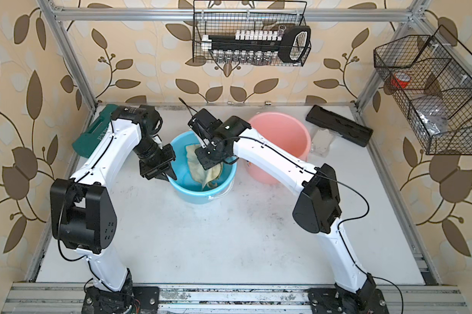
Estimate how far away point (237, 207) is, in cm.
93.0
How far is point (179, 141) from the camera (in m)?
0.849
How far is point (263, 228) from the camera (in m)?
0.876
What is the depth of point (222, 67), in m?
1.118
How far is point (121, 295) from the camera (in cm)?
64.4
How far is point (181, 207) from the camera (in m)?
0.934
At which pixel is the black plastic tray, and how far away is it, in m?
(359, 134), 1.093 m
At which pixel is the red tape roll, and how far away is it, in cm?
(398, 79), 88.9 cm
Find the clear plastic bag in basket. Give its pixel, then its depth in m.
(435, 121), 0.732 m
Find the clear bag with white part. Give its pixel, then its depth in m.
(320, 146), 1.039 m
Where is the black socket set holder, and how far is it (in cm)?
(291, 42), 84.7 cm
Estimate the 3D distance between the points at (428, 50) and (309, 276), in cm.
75.6
